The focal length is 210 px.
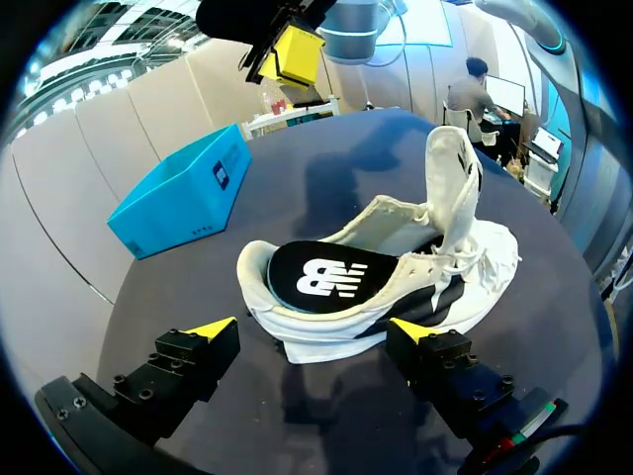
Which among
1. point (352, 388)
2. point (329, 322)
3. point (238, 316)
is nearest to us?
point (329, 322)

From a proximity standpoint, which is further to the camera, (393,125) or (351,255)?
(393,125)

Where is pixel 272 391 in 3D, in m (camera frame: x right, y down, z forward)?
(-0.042, 0.149, 0.168)

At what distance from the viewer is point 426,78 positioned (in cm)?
136.8

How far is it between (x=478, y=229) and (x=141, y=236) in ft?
1.869

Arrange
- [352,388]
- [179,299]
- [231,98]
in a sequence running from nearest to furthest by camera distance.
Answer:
1. [352,388]
2. [179,299]
3. [231,98]

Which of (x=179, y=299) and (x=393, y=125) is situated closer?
(x=179, y=299)

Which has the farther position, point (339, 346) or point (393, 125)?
point (393, 125)

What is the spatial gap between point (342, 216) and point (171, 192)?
30.0 cm

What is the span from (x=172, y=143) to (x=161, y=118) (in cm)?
37.4

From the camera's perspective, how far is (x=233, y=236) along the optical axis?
1.170ft

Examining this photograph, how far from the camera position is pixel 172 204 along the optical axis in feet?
1.033

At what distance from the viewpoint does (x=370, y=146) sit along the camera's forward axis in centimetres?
48.7

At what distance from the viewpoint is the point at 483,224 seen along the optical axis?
15.1 cm

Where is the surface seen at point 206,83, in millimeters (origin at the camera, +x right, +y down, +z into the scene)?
(-1293, -1898, 1703)

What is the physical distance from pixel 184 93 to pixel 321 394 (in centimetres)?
288.4

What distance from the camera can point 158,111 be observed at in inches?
59.55

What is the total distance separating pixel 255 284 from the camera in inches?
5.13

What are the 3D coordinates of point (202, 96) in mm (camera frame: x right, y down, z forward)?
(-1382, -1800, 1832)

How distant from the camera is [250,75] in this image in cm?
15.1

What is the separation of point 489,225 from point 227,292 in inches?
12.97

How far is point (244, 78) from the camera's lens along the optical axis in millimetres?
1670

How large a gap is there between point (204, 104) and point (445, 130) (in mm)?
2855
